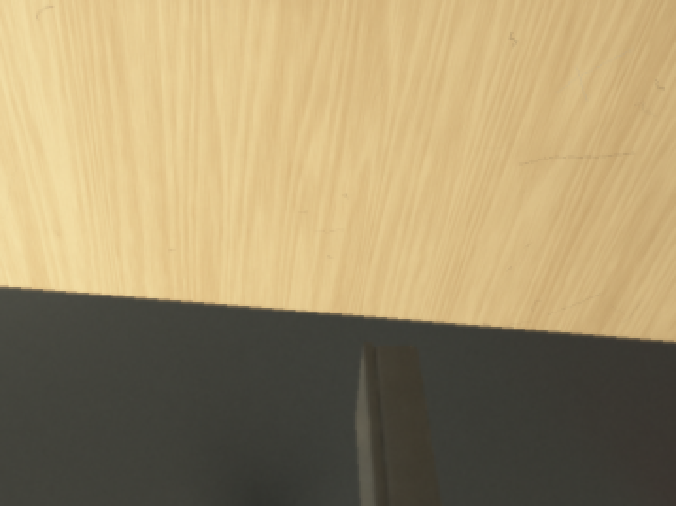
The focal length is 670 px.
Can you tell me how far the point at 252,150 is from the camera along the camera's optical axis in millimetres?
287

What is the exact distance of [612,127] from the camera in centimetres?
28.2

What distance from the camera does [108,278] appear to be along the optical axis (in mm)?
332

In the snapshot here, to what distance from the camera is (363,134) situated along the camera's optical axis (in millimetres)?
283

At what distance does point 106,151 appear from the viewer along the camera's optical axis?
28.6 centimetres

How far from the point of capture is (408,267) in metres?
0.329

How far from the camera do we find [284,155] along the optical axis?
289mm

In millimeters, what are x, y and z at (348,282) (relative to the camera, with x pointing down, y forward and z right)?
(15, 335, 5)

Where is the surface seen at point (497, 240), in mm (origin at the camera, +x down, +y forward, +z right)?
(-5, 319, 74)

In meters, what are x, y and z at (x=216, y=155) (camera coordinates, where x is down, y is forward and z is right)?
(-0.041, 0.288, -0.052)

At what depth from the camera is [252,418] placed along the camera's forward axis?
1.527 m

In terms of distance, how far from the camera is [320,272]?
1.084ft
